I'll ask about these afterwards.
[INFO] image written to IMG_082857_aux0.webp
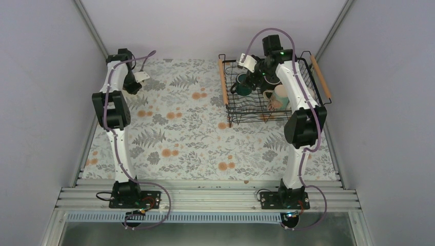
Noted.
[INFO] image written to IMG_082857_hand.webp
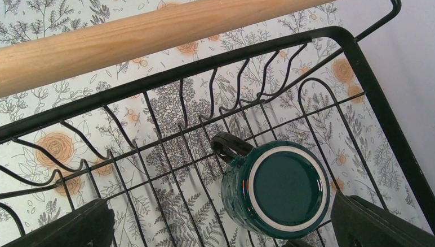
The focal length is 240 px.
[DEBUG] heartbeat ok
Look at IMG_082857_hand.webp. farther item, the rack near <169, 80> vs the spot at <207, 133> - the spot at <207, 133>
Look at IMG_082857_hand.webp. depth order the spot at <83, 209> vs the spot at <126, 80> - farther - the spot at <126, 80>
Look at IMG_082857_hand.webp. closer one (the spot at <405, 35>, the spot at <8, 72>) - the spot at <8, 72>
